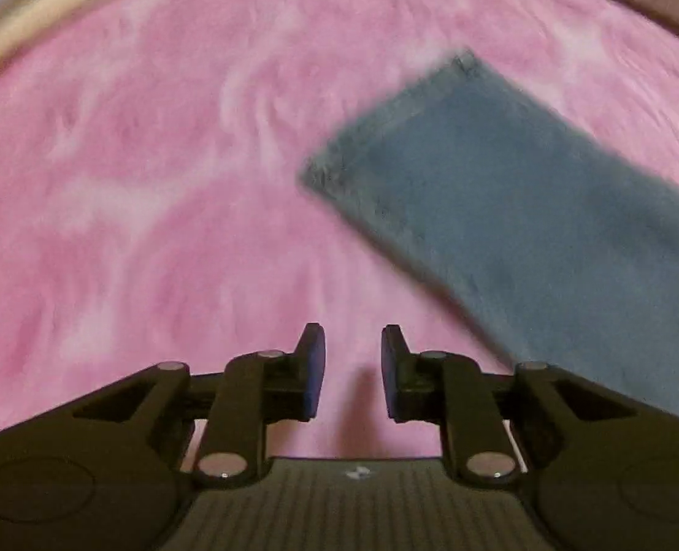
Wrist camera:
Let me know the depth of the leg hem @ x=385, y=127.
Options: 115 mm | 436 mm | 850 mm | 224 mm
224 mm
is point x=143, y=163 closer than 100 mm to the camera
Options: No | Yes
No
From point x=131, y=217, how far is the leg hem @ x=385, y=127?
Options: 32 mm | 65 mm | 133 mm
133 mm
